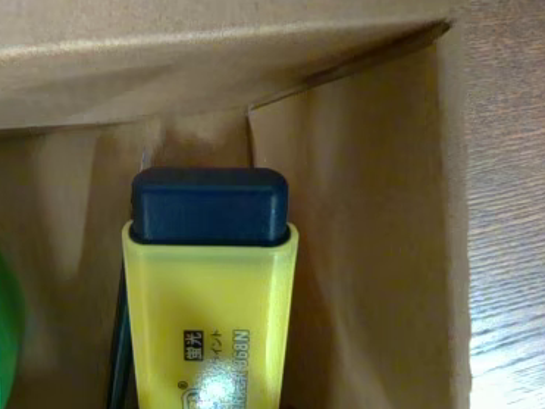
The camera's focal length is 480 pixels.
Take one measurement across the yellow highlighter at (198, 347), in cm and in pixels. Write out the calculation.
True size ≈ 2.5 cm
Opposite edges: (134, 347), (284, 347)
Size in pixels = 284 − 134 = 150 px
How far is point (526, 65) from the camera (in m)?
0.190
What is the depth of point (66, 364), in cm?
17.0
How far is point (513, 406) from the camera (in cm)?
22.4
